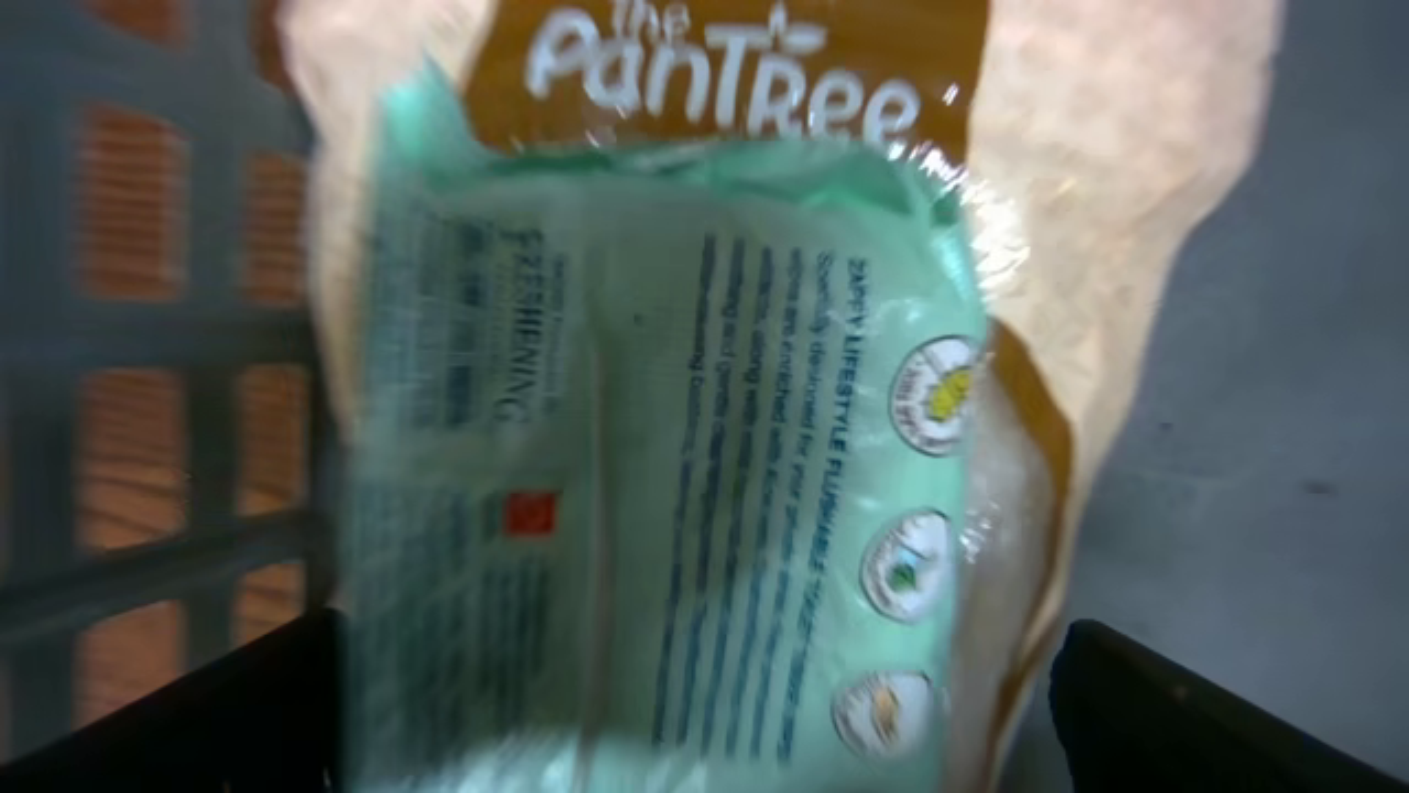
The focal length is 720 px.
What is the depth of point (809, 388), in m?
0.074
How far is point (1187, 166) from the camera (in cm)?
10.5
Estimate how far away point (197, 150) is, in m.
0.107
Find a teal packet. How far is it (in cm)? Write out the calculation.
Location: (676, 327)
Edge pixels: (359, 426), (962, 479)
Size in the image = √((962 − 359)² + (479 − 426)²) = 605 px
Real size ≈ 6.5 cm
Depth = focal length × real size / size in the image = 720 × 6.5 / 605 = 7.7 cm
